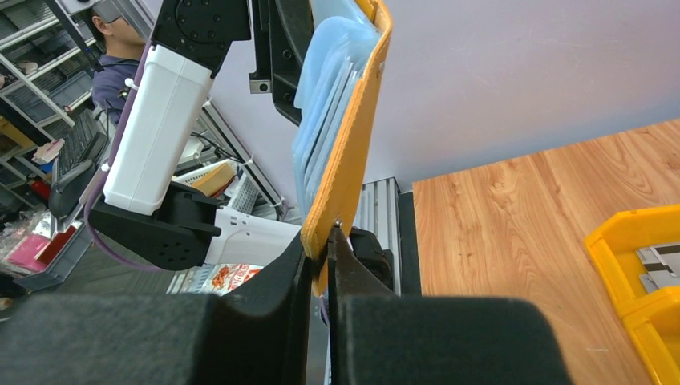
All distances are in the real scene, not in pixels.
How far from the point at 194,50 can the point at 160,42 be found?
0.086ft

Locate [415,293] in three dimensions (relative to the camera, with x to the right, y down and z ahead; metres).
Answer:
(0.135, 0.177, 0.588)

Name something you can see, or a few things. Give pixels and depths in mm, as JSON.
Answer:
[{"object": "silver card", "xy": [661, 261], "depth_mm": 450}]

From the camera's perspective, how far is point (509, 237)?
0.583 metres

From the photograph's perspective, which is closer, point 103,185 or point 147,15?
point 103,185

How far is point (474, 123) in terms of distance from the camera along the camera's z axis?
69.6 centimetres

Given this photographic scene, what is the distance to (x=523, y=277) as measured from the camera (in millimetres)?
525

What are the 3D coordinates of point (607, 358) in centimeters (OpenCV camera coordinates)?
(32.8, 20.4, 41.5)

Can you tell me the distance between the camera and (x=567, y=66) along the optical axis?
604mm

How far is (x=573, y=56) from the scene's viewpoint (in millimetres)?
591

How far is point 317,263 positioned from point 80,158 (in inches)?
24.78

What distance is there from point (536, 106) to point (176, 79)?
637mm

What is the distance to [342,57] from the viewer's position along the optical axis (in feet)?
0.437

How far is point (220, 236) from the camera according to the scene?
41.5 cm

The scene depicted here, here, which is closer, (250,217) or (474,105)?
(250,217)

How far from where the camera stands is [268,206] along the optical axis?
3.007 ft

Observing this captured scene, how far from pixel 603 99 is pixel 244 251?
68.8cm

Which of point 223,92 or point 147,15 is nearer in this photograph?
point 147,15
